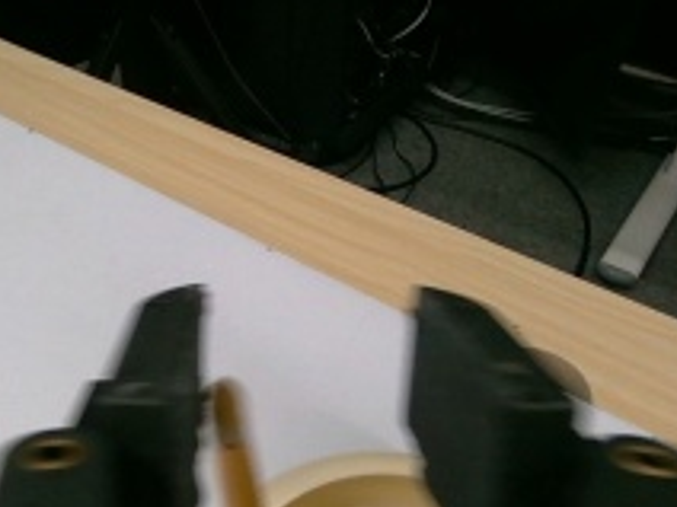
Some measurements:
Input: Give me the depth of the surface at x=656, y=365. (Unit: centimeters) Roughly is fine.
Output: Approximately 36 centimeters.
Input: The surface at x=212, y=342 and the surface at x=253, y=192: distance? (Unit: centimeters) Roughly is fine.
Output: It's about 14 centimeters.
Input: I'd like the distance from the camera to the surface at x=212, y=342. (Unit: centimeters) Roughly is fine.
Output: The depth is 32 centimeters.
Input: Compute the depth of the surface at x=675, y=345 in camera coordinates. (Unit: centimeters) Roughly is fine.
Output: About 37 centimeters.
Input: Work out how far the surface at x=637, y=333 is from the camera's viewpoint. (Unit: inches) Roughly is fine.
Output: I'd estimate 15 inches.
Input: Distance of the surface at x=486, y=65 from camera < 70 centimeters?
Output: No
